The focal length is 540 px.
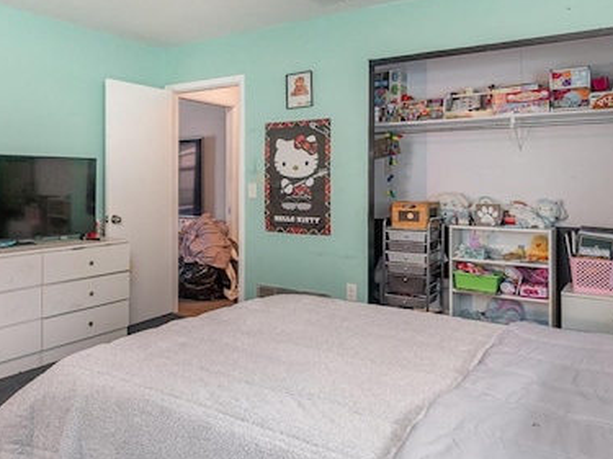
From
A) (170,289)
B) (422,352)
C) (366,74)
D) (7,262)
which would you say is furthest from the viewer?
(170,289)

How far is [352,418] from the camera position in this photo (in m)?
1.39

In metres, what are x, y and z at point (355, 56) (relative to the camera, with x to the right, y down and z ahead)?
(0.34, -1.23, 3.80)

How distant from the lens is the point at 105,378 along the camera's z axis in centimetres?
157

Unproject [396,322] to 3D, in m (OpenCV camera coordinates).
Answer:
(0.36, 0.38, 2.35)

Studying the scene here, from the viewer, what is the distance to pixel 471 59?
3.75 m

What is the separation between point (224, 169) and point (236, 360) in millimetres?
4677

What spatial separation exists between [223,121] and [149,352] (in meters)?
4.82

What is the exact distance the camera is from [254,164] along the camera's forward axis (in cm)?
425

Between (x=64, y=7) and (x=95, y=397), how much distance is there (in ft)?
9.63

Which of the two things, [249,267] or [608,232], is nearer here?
[608,232]

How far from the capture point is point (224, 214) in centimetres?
624

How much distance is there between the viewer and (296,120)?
4038mm

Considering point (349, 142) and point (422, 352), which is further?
point (349, 142)

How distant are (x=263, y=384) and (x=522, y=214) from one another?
2.55m

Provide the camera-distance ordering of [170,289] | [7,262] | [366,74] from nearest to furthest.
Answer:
1. [7,262]
2. [366,74]
3. [170,289]

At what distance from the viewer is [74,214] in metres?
3.74

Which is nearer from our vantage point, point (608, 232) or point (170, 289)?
point (608, 232)

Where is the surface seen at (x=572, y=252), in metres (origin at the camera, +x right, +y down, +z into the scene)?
(1.52, 0.12, 3.41)

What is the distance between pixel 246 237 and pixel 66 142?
5.18 ft

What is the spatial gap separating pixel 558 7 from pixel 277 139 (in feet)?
6.48

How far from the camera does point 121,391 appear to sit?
1.51 meters

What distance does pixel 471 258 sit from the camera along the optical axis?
3685 millimetres
